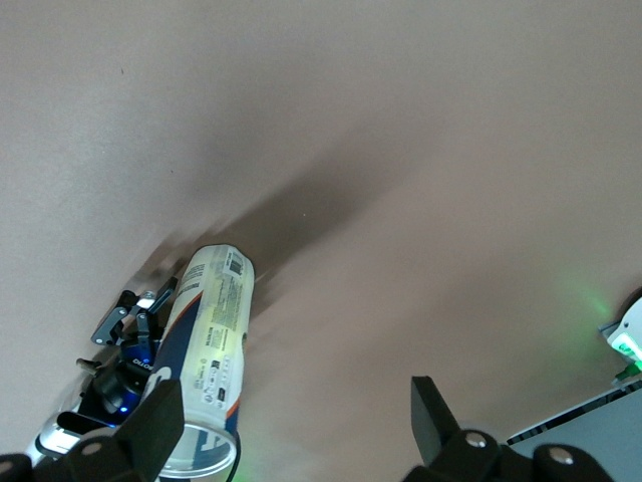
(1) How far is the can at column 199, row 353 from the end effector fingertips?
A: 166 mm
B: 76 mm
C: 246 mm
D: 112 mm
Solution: A
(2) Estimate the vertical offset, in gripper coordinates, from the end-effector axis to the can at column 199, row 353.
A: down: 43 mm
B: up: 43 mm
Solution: A
